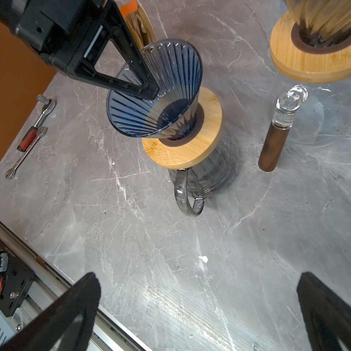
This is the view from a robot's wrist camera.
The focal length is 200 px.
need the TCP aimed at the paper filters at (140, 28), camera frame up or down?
Move the hand up.
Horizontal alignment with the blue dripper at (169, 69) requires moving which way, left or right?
The answer is left.
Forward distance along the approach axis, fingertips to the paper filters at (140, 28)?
37.4 centimeters from the fingertips.
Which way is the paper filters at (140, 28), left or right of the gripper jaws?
I'd say left.
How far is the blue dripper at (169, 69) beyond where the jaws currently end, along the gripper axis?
It's 16.6 centimeters.
